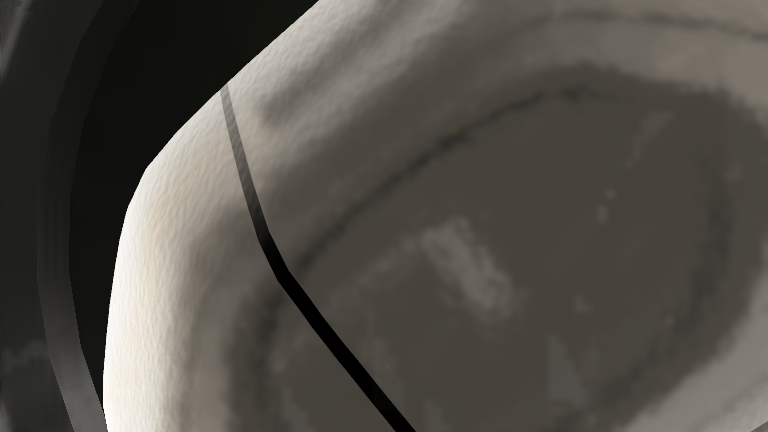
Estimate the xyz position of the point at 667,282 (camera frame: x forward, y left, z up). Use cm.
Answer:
(2.5, -1.1, -0.3)

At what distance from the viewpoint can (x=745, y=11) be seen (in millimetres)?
26

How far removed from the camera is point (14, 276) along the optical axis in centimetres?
4.2

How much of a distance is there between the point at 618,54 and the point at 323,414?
2.0 cm

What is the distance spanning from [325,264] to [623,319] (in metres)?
0.013

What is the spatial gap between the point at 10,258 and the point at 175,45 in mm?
18

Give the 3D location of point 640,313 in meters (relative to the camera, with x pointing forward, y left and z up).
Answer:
(0.025, -0.010, -0.004)

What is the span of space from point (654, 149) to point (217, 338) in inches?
0.83

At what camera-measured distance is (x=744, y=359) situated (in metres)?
0.025

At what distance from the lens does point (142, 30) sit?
1.68 inches

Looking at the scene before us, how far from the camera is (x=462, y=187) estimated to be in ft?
0.086

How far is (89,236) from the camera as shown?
4.4cm

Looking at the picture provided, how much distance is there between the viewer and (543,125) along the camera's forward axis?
26 millimetres

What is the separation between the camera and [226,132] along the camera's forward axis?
37 mm

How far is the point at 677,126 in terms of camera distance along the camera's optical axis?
24mm

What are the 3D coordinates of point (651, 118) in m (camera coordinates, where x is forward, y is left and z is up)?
(0.025, -0.010, 0.004)
